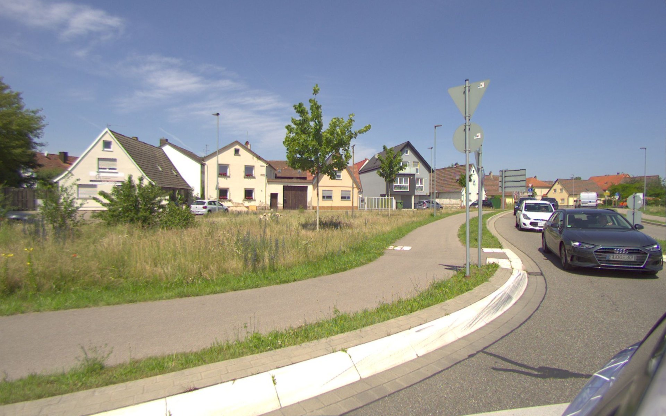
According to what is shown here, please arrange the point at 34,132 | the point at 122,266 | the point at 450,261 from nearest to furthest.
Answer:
the point at 122,266 → the point at 450,261 → the point at 34,132

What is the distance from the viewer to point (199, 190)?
4880cm

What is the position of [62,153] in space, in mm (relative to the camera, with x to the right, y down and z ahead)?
(-44380, -8202, 57363)

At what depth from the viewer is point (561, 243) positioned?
894 cm

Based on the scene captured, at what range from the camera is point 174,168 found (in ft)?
159

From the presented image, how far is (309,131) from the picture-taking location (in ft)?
50.6

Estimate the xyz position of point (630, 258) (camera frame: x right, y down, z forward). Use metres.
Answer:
(6.62, 1.15, 7.55)

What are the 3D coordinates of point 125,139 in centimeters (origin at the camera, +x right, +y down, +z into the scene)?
(-2271, -701, 3857)

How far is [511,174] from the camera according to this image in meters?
49.0

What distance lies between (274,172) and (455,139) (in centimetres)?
4731

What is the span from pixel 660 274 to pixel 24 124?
4462 centimetres

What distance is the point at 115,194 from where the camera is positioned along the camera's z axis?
1442 cm

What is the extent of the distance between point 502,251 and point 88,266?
10.9m

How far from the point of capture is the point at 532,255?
1036 centimetres

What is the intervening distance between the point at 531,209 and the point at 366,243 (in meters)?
11.2

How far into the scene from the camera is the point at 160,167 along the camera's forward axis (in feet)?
141

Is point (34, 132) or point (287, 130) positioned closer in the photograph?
point (287, 130)

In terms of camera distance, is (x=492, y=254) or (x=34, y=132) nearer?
(x=492, y=254)

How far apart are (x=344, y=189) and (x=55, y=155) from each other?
4971 centimetres

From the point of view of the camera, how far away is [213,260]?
7665 mm

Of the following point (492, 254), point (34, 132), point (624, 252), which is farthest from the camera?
point (34, 132)

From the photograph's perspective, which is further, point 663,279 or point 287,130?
point 287,130

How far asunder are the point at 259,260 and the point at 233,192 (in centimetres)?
3435
